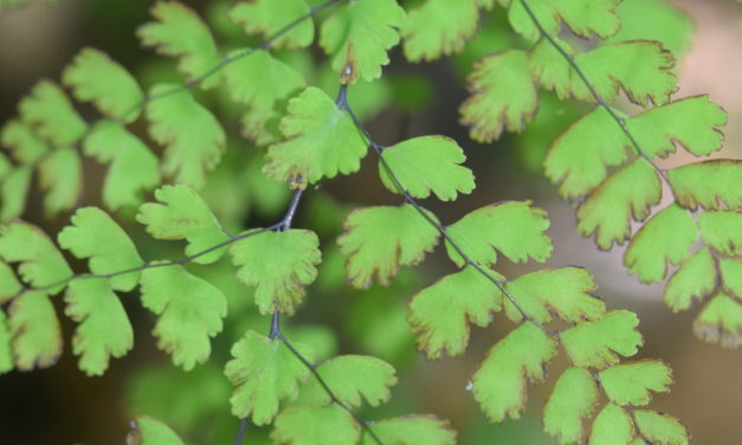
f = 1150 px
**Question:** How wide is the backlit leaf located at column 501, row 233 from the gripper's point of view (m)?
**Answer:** 0.008 metres.

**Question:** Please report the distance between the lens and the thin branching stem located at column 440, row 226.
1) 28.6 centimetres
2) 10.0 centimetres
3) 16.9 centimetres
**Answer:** 3

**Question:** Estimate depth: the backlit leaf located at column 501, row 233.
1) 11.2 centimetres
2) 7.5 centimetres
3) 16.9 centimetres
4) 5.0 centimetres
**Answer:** 3

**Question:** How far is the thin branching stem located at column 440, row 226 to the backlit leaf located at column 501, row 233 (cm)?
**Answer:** 0.9 centimetres.

